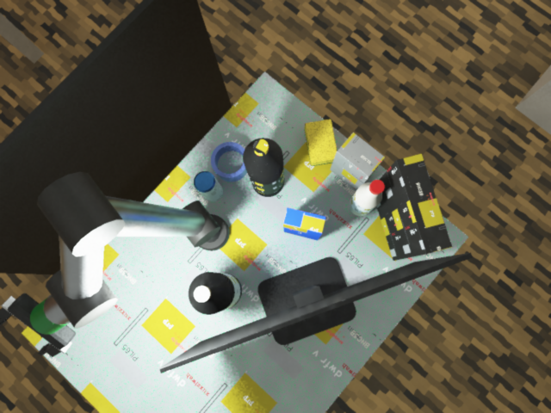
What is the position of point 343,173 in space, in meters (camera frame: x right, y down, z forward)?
(0.173, -0.085, 1.134)

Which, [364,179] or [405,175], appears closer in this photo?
[405,175]

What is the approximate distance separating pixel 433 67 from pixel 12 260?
1888mm

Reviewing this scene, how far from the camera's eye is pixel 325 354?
1115 millimetres

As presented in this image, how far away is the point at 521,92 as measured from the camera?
2.041m

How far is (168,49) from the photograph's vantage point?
1.261 m

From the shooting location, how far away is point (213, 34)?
213.8cm

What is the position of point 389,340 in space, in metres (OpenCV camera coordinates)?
(0.482, 0.566, 1.876)

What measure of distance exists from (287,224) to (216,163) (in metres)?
0.305

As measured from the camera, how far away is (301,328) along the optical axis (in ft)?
3.668

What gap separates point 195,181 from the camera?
1.063m

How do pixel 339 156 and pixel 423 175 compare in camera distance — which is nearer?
pixel 423 175

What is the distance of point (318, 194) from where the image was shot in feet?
3.887

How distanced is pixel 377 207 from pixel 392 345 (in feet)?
3.091

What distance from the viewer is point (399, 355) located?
1864mm

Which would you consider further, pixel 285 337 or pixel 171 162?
pixel 171 162

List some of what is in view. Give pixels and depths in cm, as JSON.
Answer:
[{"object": "box", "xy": [411, 211], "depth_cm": 89.4}, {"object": "sponge", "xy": [320, 142], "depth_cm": 116.6}, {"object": "bottle", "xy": [367, 198], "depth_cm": 100.6}]

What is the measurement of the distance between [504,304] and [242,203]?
4.399 ft
